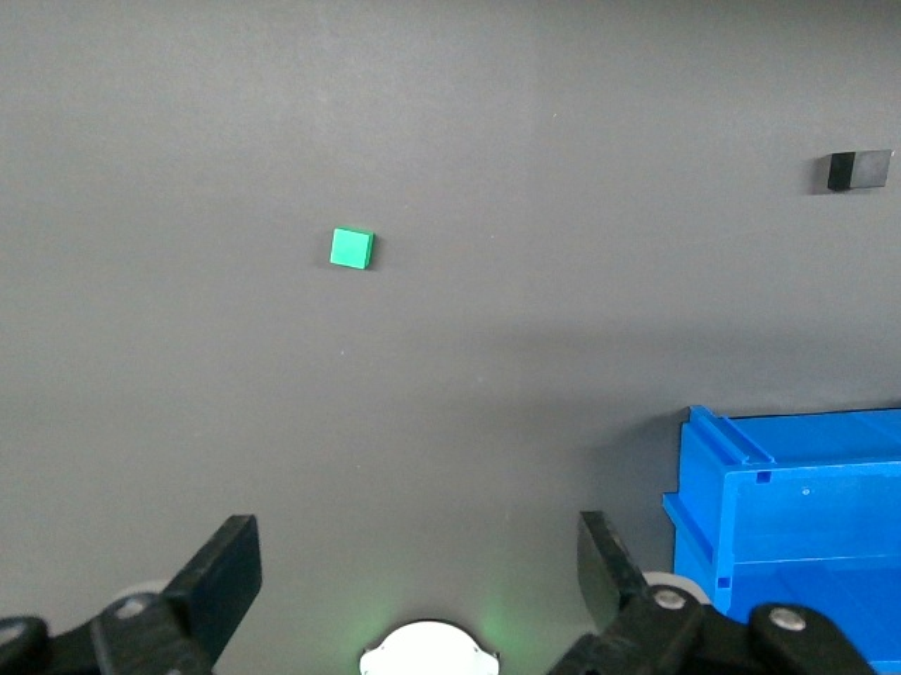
Any idea how wide the green cube is? Roughly is fine. 4 cm
How far off is the green cube from whoever took this picture? Roughly is fine. 56 cm
